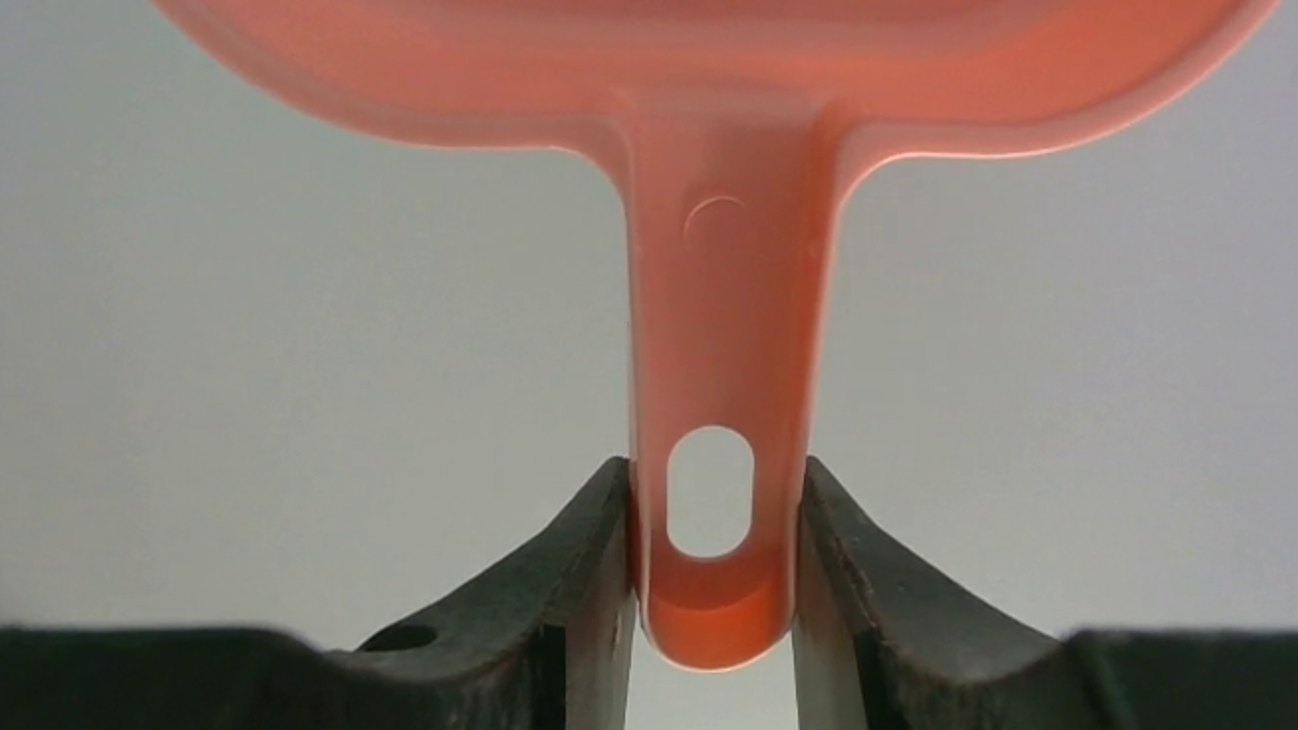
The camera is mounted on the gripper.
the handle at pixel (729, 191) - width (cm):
2.4
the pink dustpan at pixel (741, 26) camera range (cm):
10.7
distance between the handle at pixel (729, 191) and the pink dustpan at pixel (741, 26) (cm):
2.3
